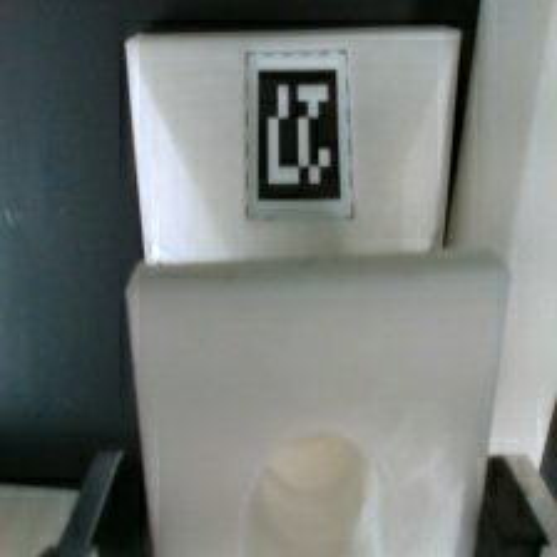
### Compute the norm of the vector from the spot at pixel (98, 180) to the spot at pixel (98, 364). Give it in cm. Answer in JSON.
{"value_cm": 3.5}

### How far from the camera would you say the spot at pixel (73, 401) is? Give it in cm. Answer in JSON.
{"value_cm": 13.1}

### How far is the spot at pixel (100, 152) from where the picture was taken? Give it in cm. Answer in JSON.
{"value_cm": 11.4}

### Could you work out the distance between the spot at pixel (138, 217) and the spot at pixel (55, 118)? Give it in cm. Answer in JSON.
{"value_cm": 2.6}

